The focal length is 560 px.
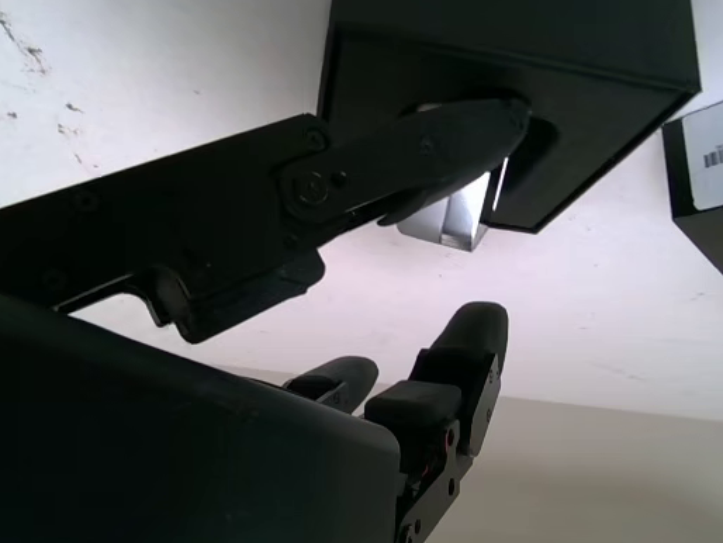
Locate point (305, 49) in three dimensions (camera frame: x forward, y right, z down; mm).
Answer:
(181, -18, -71)

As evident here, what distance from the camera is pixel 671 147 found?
21.8 cm

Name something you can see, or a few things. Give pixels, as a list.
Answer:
- small silvery block (452, 214)

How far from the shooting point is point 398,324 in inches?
18.61

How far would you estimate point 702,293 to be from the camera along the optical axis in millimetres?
391

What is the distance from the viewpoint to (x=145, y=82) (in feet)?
0.66

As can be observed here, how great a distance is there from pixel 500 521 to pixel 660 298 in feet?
2.48

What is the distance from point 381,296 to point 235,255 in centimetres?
33.2

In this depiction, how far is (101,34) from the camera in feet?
0.59

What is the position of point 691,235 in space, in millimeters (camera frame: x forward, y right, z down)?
(221, 132, -14)

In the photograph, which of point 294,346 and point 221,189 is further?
point 294,346

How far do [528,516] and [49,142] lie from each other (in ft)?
3.40

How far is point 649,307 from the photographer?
42.1 cm

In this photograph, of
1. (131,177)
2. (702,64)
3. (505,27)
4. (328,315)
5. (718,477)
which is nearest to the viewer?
(131,177)

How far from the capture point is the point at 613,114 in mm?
154

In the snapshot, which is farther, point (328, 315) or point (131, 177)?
point (328, 315)

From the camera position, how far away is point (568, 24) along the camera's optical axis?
0.463 feet

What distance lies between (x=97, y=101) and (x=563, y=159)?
17.1 cm
